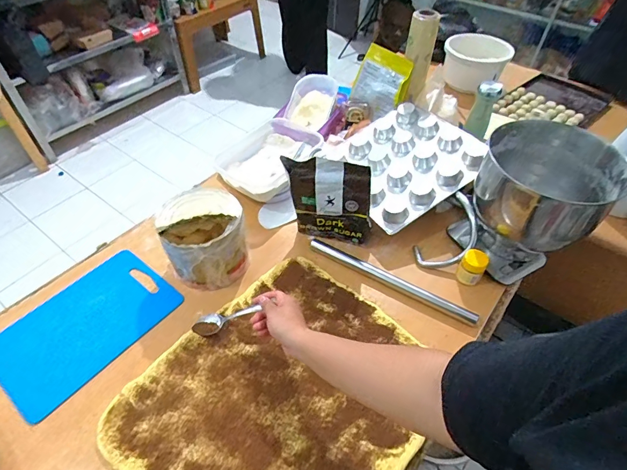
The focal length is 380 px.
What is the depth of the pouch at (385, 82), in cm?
103.2
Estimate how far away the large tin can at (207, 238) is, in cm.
74.0
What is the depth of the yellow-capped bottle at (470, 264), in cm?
75.8
